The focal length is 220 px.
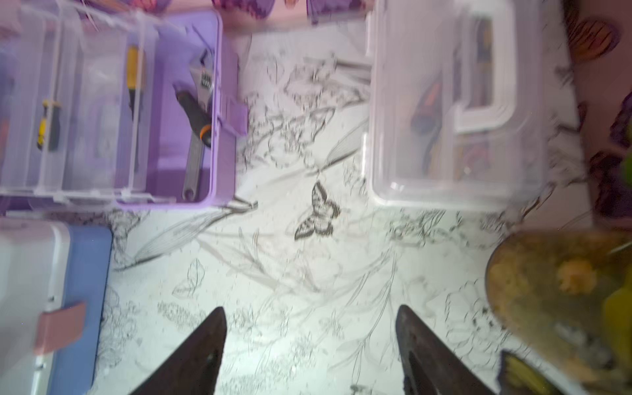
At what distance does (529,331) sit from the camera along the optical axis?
24.4 cm

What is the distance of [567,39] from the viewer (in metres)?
0.316

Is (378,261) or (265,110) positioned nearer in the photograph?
(378,261)

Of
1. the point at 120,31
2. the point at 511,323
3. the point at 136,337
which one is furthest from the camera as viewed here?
the point at 136,337

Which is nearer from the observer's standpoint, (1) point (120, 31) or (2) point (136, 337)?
(1) point (120, 31)

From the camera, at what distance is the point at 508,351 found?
0.290 m

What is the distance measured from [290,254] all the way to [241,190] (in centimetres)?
12.4

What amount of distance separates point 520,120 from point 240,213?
0.352 metres

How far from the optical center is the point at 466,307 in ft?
0.988

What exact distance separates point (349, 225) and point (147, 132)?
309 mm

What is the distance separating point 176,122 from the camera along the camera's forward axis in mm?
386

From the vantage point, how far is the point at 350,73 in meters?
0.353

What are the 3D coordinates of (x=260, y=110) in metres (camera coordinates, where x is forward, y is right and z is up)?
(0.369, -0.083, 0.129)

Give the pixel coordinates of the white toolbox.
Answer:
(454, 113)

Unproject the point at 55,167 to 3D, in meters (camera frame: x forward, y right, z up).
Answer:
(0.272, -0.314, 0.029)

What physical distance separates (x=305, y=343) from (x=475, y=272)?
0.840 feet

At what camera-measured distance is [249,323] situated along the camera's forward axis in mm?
338

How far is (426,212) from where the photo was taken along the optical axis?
31.9cm
